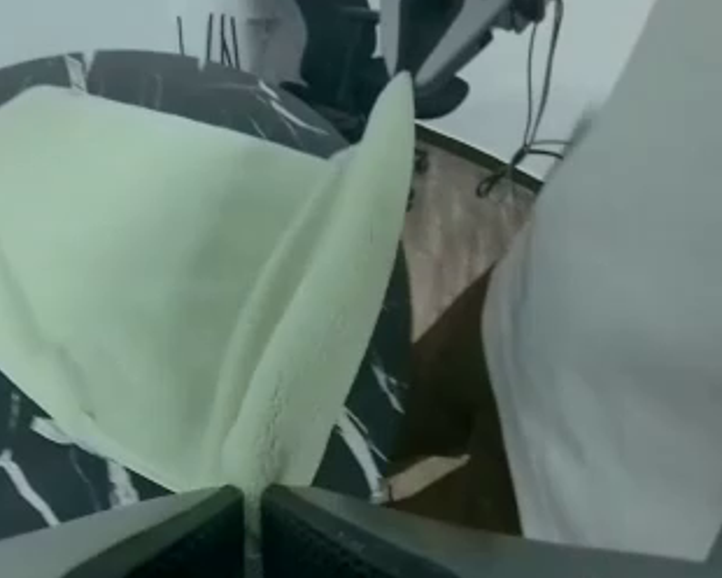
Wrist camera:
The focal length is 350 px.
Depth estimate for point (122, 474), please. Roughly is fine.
6 inches
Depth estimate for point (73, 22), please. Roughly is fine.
22 inches
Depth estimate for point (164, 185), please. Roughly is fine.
10 inches
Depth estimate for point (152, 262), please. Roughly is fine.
9 inches
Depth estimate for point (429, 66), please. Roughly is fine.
10 inches
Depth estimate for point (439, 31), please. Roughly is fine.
10 inches
